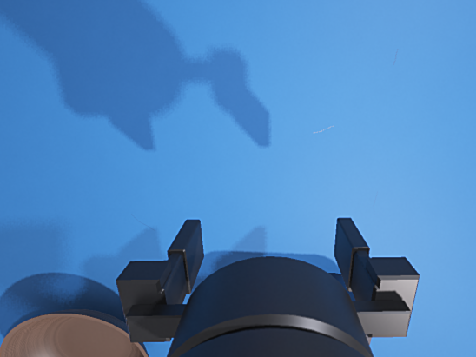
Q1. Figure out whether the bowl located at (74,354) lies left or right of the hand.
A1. left

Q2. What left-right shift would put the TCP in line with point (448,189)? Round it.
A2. right 14 centimeters

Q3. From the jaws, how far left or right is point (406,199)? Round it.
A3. right 11 centimeters

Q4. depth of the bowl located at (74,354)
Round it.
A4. approx. 25 centimeters

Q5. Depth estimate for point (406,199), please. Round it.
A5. approx. 22 centimeters

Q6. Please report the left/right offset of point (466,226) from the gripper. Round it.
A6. right 17 centimeters

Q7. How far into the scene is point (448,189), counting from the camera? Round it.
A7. approx. 22 centimeters

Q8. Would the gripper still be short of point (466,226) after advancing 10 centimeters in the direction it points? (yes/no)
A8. no

